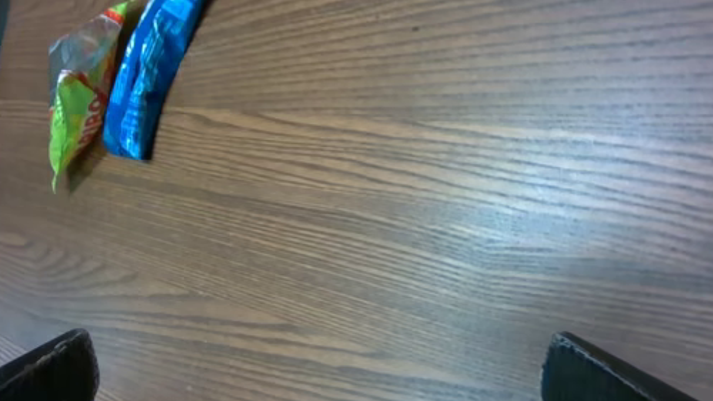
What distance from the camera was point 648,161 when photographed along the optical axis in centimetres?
27.6

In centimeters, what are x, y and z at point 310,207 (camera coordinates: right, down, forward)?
(-3.7, 0.5, 36.0)

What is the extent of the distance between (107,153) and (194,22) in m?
0.165

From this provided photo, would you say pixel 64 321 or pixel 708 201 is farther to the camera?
pixel 64 321

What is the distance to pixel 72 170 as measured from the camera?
1.578ft

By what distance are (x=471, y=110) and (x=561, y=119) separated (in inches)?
2.16

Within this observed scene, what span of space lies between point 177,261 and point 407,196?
223 mm

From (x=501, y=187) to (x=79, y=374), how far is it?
268mm

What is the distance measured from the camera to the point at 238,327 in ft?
1.245

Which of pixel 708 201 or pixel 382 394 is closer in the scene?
pixel 708 201

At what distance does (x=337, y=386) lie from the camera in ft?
1.123

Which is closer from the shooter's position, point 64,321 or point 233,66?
point 233,66

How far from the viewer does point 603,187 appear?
28.3cm

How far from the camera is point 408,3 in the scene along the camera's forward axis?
0.339 m

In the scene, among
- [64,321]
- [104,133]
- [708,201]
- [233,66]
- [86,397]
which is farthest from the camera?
[64,321]

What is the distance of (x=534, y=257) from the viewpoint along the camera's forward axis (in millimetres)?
296

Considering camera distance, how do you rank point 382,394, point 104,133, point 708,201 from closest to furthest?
point 708,201 < point 382,394 < point 104,133

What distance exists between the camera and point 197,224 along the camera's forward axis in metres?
0.404

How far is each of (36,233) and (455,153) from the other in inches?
18.72

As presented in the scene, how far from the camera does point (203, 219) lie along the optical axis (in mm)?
403

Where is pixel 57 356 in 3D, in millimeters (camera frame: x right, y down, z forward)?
(-53, 28, 79)

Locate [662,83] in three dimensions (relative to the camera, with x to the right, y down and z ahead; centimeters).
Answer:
(17.3, -6.7, 27.5)

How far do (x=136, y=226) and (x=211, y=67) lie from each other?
171 mm
